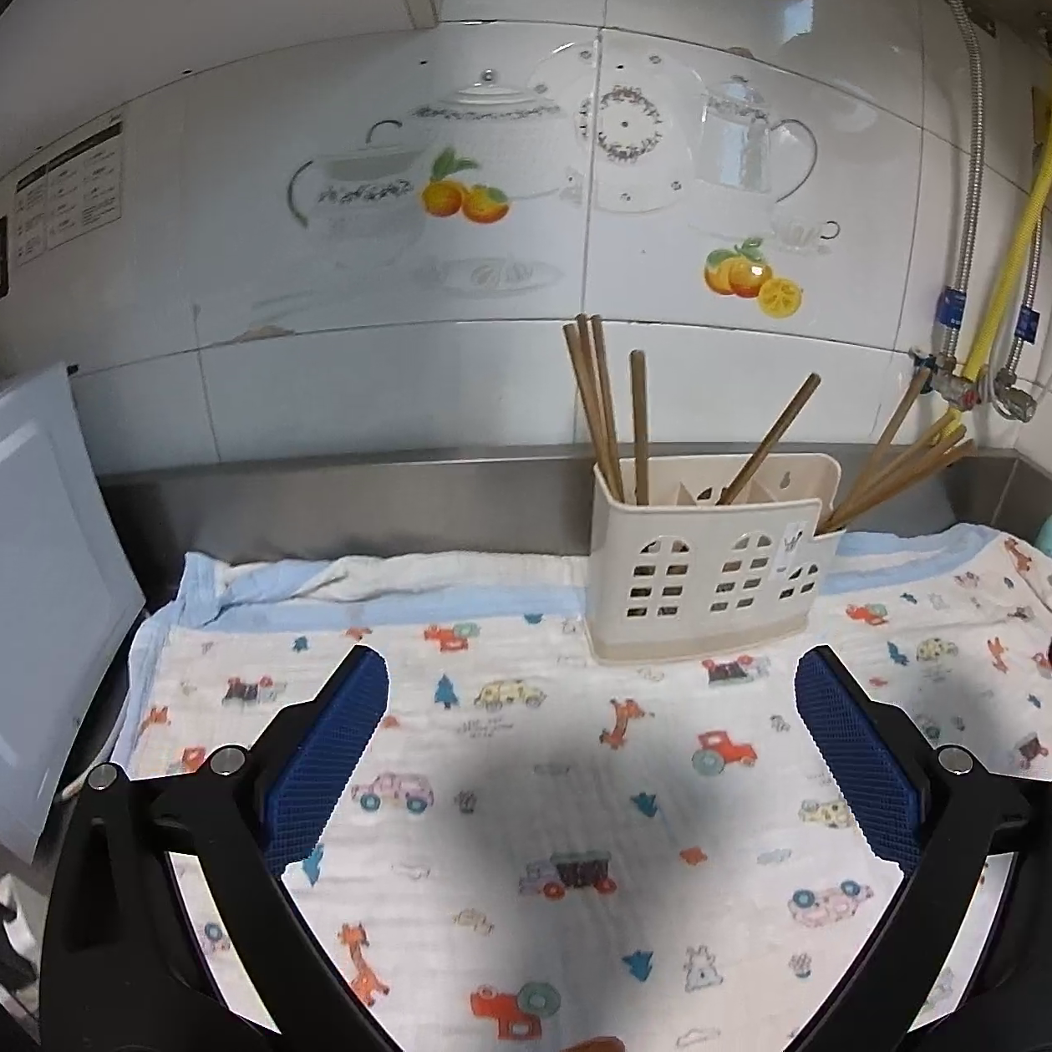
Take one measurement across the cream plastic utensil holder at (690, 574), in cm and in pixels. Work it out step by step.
True span ~ 15.4 cm
Edge pixels: (711, 456), (716, 654)
Span in pixels = sqrt((716 - 711)**2 + (654 - 456)**2) = 198 px
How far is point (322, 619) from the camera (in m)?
0.384
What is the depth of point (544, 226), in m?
0.347
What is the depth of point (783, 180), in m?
0.353
